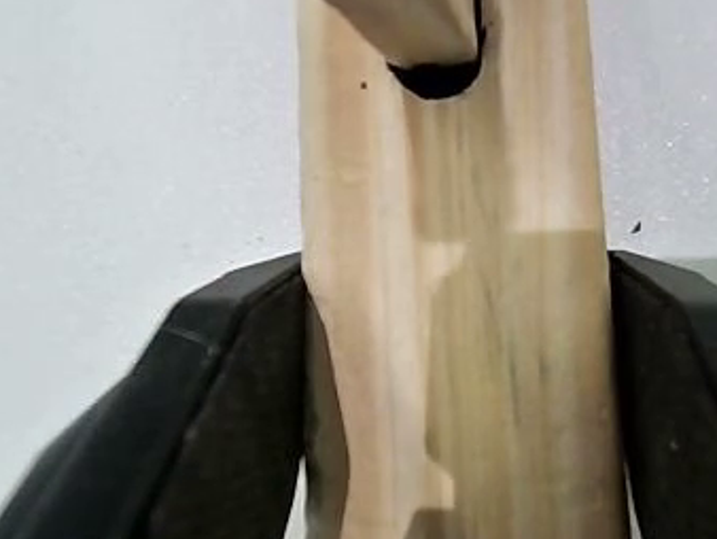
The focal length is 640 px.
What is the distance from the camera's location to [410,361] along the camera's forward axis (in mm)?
83

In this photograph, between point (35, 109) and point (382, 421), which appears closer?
point (382, 421)

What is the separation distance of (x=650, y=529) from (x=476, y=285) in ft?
0.113

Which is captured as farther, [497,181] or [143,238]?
[143,238]

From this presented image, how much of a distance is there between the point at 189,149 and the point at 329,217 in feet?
0.156

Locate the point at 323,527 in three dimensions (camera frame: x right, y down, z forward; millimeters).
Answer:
(-4, 32, 86)

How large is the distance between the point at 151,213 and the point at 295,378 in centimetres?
5.4

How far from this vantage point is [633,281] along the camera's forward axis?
7.6 cm

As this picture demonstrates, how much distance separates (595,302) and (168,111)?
8.7cm

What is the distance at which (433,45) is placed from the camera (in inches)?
3.06

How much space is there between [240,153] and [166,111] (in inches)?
0.67

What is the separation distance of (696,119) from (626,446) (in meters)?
0.060

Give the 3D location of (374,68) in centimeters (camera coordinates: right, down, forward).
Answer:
(0.2, -2.8, 8.8)

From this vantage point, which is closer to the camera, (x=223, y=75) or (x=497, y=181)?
(x=497, y=181)

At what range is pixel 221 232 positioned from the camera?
121mm

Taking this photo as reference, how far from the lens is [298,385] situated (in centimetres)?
8.7

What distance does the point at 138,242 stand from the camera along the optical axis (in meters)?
0.125

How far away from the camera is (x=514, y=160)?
0.081 metres

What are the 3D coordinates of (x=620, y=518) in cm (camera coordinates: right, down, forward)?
(3.2, 3.1, 7.7)

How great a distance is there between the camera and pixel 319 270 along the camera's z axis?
0.088 metres

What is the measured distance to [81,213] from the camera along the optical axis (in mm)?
128
